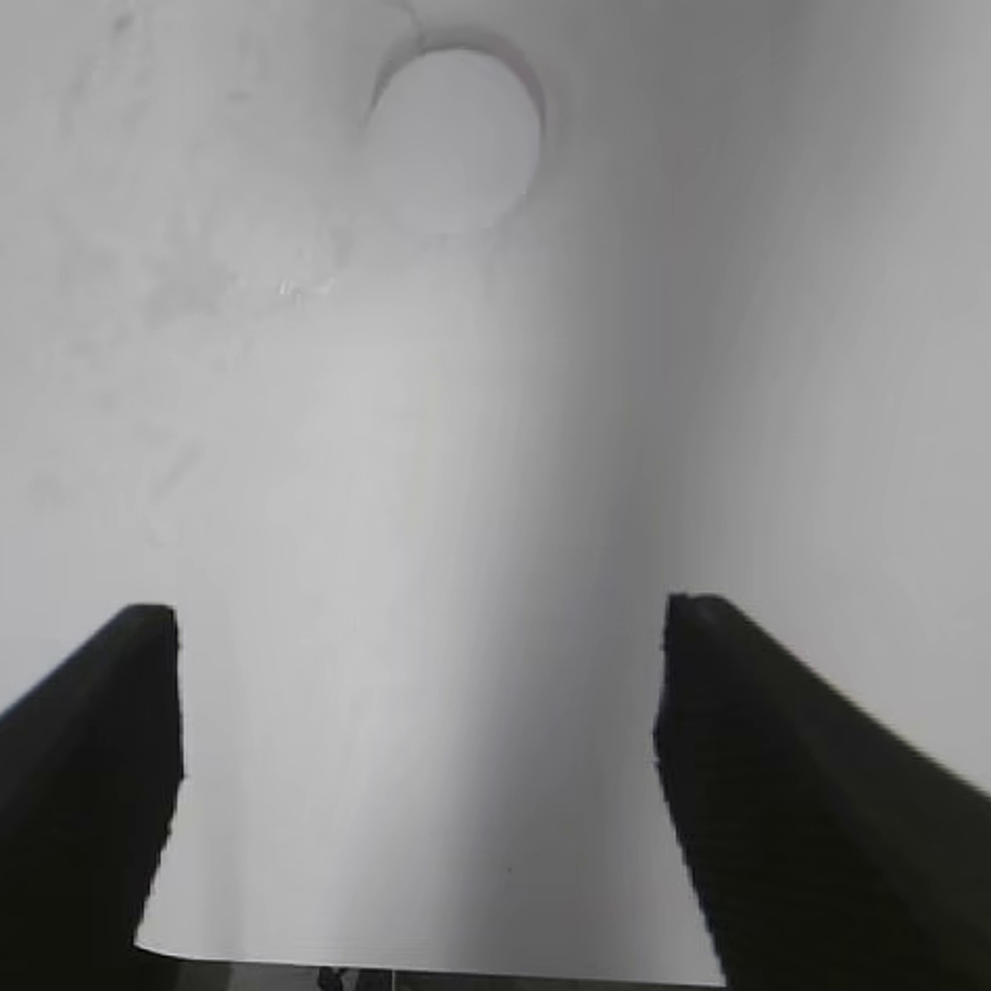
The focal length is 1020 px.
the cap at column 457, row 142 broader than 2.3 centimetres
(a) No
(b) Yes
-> b
